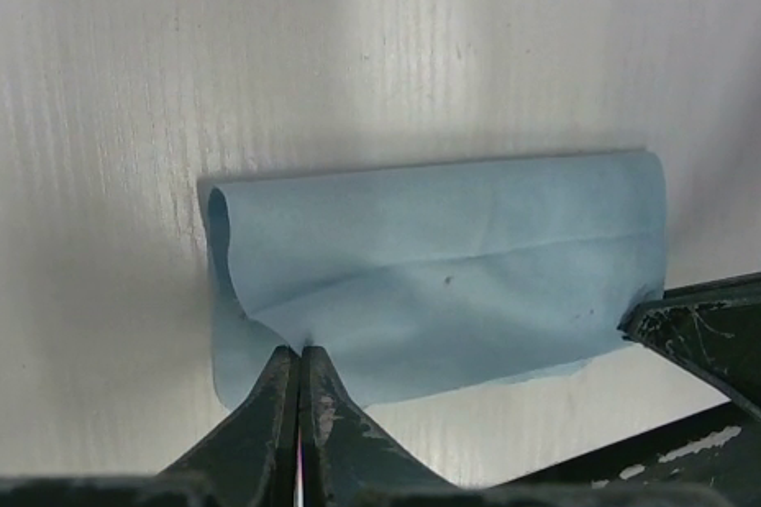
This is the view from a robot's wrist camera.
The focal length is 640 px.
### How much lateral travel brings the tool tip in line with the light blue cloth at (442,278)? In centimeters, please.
right 3.8 cm

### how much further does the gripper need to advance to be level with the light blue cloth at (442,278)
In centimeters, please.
2.7 cm

